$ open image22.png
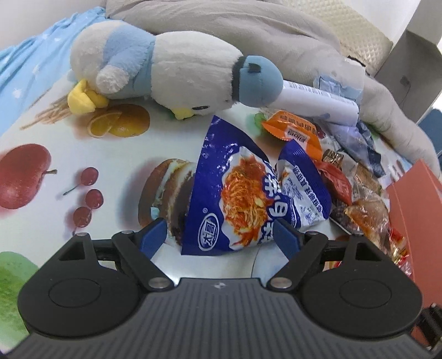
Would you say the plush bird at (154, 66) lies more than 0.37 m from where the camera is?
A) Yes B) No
B
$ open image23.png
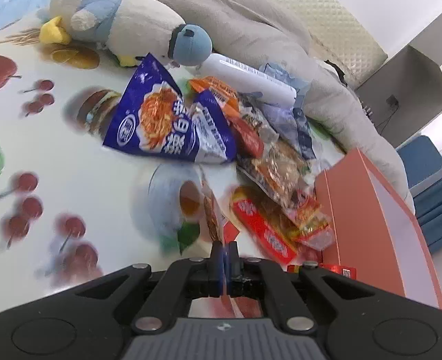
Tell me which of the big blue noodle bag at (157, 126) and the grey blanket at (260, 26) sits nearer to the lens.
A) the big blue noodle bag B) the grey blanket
A
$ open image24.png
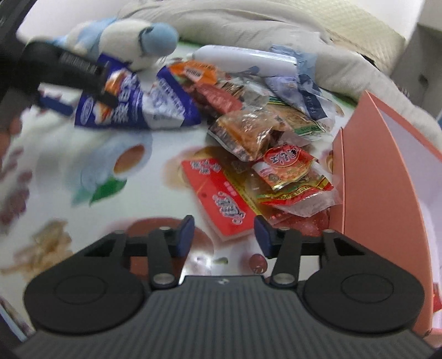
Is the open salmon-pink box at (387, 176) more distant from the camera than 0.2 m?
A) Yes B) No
B
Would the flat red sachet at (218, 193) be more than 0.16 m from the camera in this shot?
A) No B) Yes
B
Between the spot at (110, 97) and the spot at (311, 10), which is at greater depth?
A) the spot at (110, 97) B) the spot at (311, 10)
B
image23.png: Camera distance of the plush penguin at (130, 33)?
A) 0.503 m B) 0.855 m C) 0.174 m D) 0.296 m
D
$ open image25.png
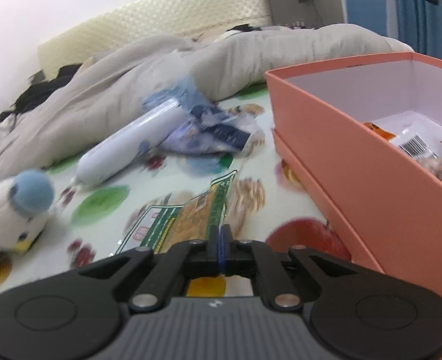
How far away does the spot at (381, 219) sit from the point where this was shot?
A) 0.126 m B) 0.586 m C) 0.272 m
A
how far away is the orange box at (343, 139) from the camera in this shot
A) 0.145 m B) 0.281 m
A
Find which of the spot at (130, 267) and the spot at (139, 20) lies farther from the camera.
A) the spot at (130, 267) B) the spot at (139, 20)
B
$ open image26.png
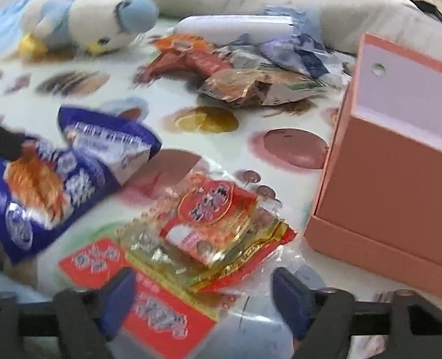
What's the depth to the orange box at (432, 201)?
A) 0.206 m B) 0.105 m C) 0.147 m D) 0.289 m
A
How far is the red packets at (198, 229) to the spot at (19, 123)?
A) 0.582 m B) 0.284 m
B
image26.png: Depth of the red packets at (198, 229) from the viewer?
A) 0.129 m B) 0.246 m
B
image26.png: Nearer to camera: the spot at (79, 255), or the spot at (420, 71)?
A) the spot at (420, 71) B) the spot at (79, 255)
B
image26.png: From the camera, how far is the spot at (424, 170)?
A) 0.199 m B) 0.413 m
A
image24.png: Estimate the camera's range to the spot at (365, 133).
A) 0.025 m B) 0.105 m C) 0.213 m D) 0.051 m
C
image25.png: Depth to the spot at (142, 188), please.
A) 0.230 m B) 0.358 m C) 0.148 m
B
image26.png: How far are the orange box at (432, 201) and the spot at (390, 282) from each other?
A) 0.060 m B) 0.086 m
B
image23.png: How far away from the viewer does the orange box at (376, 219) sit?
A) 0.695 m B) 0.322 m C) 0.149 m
B
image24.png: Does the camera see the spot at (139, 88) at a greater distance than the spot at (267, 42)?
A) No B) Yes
A
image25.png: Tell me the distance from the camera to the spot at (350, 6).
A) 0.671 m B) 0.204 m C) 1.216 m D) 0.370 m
C
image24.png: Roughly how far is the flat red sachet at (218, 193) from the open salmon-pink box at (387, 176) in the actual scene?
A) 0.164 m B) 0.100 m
A
